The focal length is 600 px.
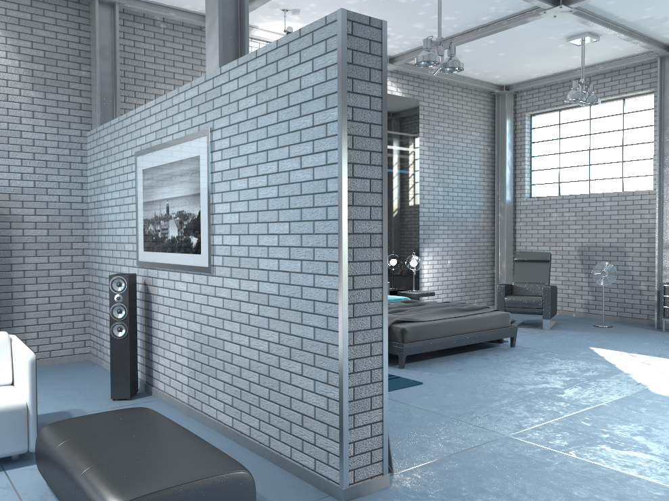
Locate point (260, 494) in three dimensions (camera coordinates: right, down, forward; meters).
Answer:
(-0.39, 1.29, 3.16)

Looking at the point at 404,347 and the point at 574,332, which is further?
the point at 574,332

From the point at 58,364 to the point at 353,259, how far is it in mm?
4646

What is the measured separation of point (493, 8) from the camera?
700cm

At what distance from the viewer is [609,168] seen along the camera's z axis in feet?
31.6

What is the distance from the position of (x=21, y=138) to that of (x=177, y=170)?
2.61m

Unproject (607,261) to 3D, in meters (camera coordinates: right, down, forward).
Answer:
(4.31, 0.18, 9.46)

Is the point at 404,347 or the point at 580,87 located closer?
the point at 404,347

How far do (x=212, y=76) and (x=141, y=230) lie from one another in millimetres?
1736

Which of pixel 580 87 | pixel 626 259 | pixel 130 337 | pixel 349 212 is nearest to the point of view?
pixel 349 212

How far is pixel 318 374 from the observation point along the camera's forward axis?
322 cm

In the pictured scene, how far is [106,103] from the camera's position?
6.48 metres

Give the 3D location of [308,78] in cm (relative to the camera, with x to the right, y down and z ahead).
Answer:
(-14, -93, 324)

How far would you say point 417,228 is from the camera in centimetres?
950

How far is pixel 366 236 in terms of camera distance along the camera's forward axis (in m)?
3.13

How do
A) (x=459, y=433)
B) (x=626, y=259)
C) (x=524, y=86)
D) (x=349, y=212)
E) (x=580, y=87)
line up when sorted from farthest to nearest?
(x=524, y=86), (x=626, y=259), (x=580, y=87), (x=459, y=433), (x=349, y=212)

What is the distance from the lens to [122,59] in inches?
268

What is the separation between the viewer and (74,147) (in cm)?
649

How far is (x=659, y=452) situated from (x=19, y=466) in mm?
3896

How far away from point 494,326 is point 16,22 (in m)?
6.12

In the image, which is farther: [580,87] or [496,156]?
[496,156]

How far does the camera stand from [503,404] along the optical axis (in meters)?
4.81

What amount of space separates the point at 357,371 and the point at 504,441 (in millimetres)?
1446
